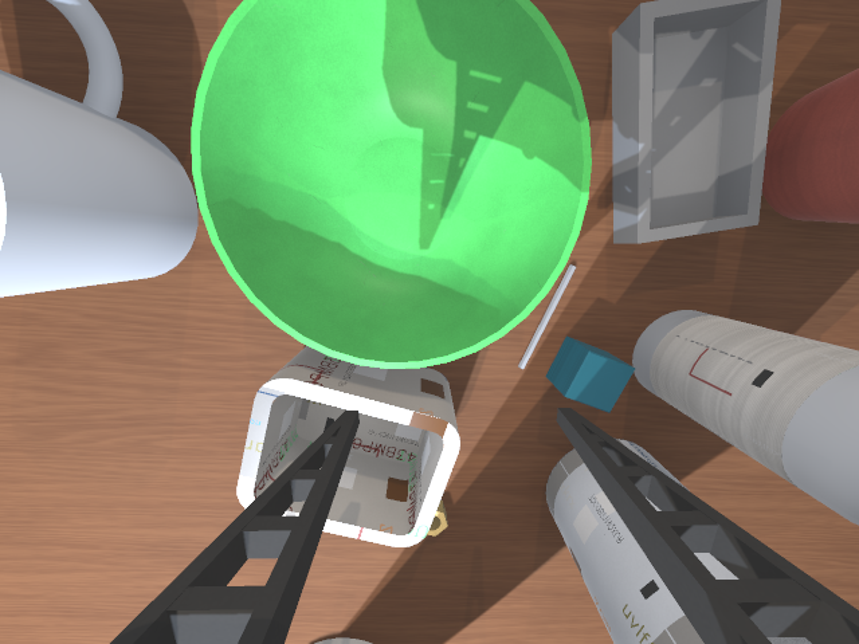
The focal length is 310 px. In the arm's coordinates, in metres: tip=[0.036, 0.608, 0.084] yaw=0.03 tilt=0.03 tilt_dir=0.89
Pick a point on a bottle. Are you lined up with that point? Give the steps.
Bottle: at (763, 397)
Spot straight below the gripper: (442, 341)
Gap right in the picture ≈ 0.116 m
Gap up in the picture ≈ -0.001 m
Picture right, in the arm's axes = (cos(yaw), sin(yaw)) = (cos(0.03), sin(0.03)) = (1.000, 0.030)
Picture up, in the arm's axes = (-sin(yaw), cos(yaw)) = (-0.030, 1.000)
Move = gap right × picture right + gap up × picture up = 0.116 × (1.000, 0.030) + (-0.001) × (-0.030, 1.000) = (0.116, 0.002) m
Goal = tip + move = (0.036, 0.608) + (0.116, 0.002) = (0.152, 0.610) m
Distance to move = √(0.116² + 0.002²) = 0.116 m
Lined up (within 0.02 m)? 0.116 ≥ 0.02, so no
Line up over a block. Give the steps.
Block: at (588, 374)
Spot straight below the gripper: (442, 341)
Gap right in the picture ≈ 0.073 m
Gap up in the picture ≈ -0.010 m
Picture right, in the arm's axes = (cos(yaw), sin(yaw)) = (cos(0.03), sin(0.03)) = (1.000, 0.030)
Picture up, in the arm's axes = (-sin(yaw), cos(yaw)) = (-0.030, 1.000)
Move = gap right × picture right + gap up × picture up = 0.073 × (1.000, 0.030) + (-0.010) × (-0.030, 1.000) = (0.073, -0.008) m
Goal = tip + move = (0.036, 0.608) + (0.073, -0.008) = (0.109, 0.600) m
Distance to move = √(0.073² + (-0.008)²) = 0.073 m
Lined up before the move (within 0.02 m)? 0.073 ≥ 0.02, so no
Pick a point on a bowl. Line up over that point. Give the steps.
Bowl: at (391, 169)
Spot straight below the gripper: (442, 341)
Gap right in the picture ≈ -0.026 m
Gap up in the picture ≈ 0.092 m
Picture right, in the arm's axes = (cos(yaw), sin(yaw)) = (cos(0.03), sin(0.03)) = (1.000, 0.030)
Picture up, in the arm's axes = (-sin(yaw), cos(yaw)) = (-0.030, 1.000)
Move = gap right × picture right + gap up × picture up = -0.026 × (1.000, 0.030) + 0.092 × (-0.030, 1.000) = (-0.029, 0.091) m
Goal = tip + move = (0.036, 0.608) + (-0.029, 0.091) = (0.007, 0.699) m
Distance to move = √((-0.029)² + 0.091²) = 0.096 m
Lined up before the move (within 0.02 m)? 0.096 ≥ 0.02, so no
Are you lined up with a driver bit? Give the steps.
Driver bit: at (546, 315)
Spot straight below the gripper: (442, 341)
Gap right in the picture ≈ 0.059 m
Gap up in the picture ≈ 0.016 m
Picture right, in the arm's axes = (cos(yaw), sin(yaw)) = (cos(0.03), sin(0.03)) = (1.000, 0.030)
Picture up, in the arm's axes = (-sin(yaw), cos(yaw)) = (-0.030, 1.000)
Move = gap right × picture right + gap up × picture up = 0.059 × (1.000, 0.030) + 0.016 × (-0.030, 1.000) = (0.059, 0.018) m
Goal = tip + move = (0.036, 0.608) + (0.059, 0.018) = (0.095, 0.626) m
Distance to move = √(0.059² + 0.018²) = 0.062 m
Lined up (within 0.02 m)? 0.062 ≥ 0.02, so no
